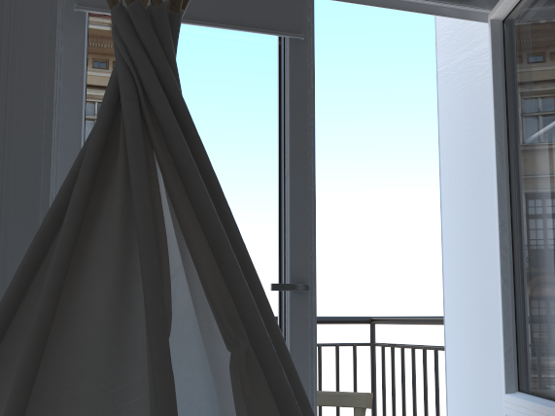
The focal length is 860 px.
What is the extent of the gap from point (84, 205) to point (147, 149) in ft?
0.38

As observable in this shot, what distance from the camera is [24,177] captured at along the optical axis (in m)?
1.72

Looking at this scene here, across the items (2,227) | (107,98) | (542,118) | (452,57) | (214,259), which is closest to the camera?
(214,259)

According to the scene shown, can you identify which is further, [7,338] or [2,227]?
[2,227]

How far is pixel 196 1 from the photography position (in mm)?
2053

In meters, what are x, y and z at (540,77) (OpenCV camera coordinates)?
(0.62, -0.31, 2.03)

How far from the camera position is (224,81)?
6.83 feet

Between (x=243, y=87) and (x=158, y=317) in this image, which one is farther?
(x=243, y=87)

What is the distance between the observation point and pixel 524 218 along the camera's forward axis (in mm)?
2165

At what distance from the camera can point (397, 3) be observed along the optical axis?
7.65 feet

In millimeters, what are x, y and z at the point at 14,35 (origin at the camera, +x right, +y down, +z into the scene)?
(-536, -351, 1741)

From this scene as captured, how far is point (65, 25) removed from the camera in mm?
1940

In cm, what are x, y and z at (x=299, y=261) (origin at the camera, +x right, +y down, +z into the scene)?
(5, 13, 209)

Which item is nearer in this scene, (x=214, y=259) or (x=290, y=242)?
(x=214, y=259)

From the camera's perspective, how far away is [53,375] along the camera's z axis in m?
1.01

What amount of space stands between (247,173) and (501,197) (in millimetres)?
697

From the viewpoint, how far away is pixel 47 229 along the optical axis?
44.6 inches

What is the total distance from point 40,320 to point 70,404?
10 centimetres

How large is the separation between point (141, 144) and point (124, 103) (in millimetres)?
69

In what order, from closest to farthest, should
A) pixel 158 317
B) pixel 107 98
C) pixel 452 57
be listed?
pixel 158 317, pixel 107 98, pixel 452 57

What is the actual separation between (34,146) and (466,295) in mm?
1399

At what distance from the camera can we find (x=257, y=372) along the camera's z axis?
3.43ft

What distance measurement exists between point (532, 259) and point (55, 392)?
1.41m
